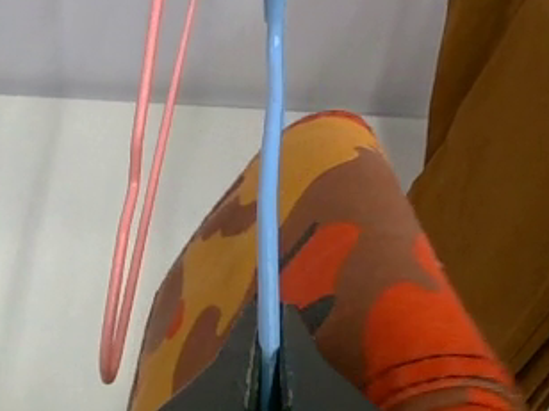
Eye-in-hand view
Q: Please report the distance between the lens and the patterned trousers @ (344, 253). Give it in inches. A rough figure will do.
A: 7 inches
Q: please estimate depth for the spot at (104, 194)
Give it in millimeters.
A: 671 millimeters
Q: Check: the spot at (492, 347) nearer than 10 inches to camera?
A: nope
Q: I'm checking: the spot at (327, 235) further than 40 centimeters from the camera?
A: nope
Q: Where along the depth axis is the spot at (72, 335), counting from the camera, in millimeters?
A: 573 millimeters
